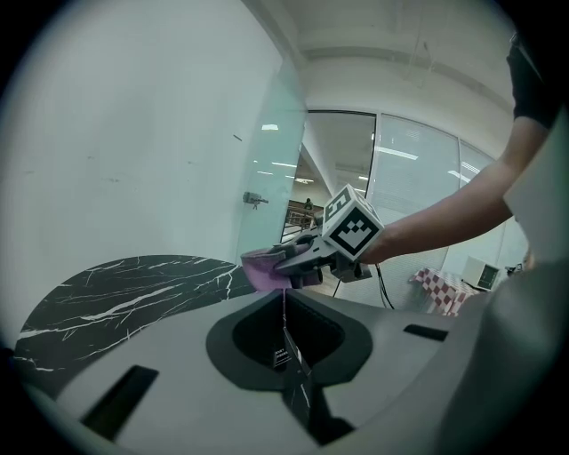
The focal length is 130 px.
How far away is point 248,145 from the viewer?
0.904 m

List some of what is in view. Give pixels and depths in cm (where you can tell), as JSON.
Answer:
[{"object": "cloth", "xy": [260, 266], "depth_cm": 24.2}, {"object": "glass partition", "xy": [266, 177]}, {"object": "thin dark slab", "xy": [292, 364]}]

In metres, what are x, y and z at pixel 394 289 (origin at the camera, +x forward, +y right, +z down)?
(1.188, 1.261, 0.731)

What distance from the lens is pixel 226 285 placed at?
406 millimetres

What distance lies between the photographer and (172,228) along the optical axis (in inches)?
23.57

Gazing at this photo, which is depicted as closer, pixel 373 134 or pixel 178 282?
pixel 178 282

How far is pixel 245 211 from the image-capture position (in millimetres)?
1088

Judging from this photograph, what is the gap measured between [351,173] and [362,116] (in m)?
1.331

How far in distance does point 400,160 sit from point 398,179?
0.231 metres

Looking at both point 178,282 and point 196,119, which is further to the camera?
point 196,119

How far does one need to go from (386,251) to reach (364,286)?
1.505 meters

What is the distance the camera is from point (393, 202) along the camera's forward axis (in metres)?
1.173

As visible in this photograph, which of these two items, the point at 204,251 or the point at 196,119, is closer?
the point at 196,119

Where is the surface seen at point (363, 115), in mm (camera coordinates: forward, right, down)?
(1239, 983, -1360)

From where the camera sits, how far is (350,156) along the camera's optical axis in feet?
7.004

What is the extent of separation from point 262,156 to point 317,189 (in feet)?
7.622

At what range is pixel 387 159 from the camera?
45.60 inches

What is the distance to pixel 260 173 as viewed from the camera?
1105 millimetres
